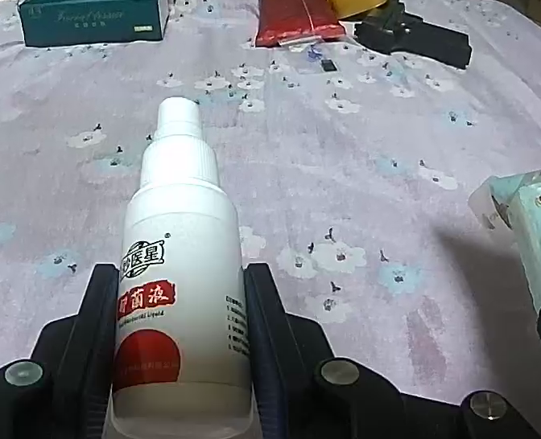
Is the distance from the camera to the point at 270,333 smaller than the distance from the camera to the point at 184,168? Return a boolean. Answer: true
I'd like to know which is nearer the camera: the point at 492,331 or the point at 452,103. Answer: the point at 492,331
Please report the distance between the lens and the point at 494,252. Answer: roughly 24.3 centimeters
